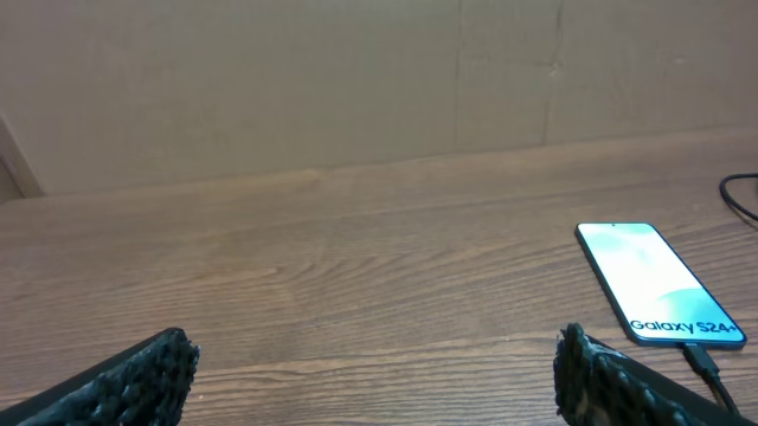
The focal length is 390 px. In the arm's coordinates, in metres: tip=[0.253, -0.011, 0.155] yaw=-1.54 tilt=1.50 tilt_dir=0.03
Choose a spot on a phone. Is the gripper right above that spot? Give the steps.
Phone: at (657, 284)
Where the gripper would land: below the picture
Gap right in the picture ≈ 0.232 m
Gap up in the picture ≈ 0.191 m
Picture right, in the arm's axes = (cos(yaw), sin(yaw)) = (cos(-1.54), sin(-1.54)) = (0.031, -1.000)
Picture up, in the arm's axes = (-sin(yaw), cos(yaw)) = (1.000, 0.031)
Move = gap right × picture right + gap up × picture up = 0.232 × (0.031, -1.000) + 0.191 × (1.000, 0.031) = (0.198, -0.226) m
Target = tip + move = (0.253, -0.011) + (0.198, -0.226) = (0.451, -0.237) m
Length of the move = √(0.198² + (-0.226)²) = 0.300 m
Lined up (within 0.02 m)? 0.300 ≥ 0.02, so no
